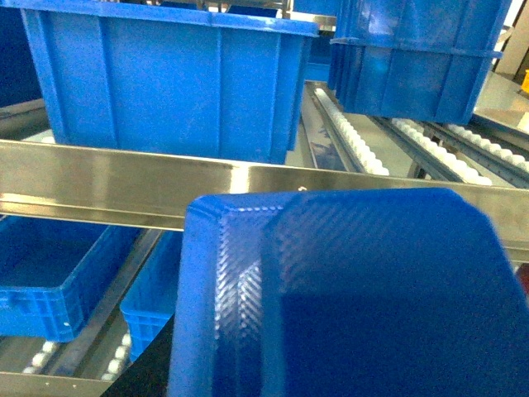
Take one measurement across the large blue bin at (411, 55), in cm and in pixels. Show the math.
Physical span: about 36.3 cm
Edges: (334, 49), (490, 62)
Apparent span = sqrt((490 - 334)^2 + (62 - 49)^2) = 157 px
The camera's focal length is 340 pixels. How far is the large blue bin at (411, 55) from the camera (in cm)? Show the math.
Distance from the camera = focal length * physical span / apparent span = 340 * 36.3 / 157 = 78.6 cm
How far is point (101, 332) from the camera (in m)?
0.791
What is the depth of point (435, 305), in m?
0.057
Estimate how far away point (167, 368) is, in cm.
7.5
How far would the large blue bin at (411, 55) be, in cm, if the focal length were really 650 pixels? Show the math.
Distance from the camera = focal length * physical span / apparent span = 650 * 36.3 / 157 = 150.3 cm
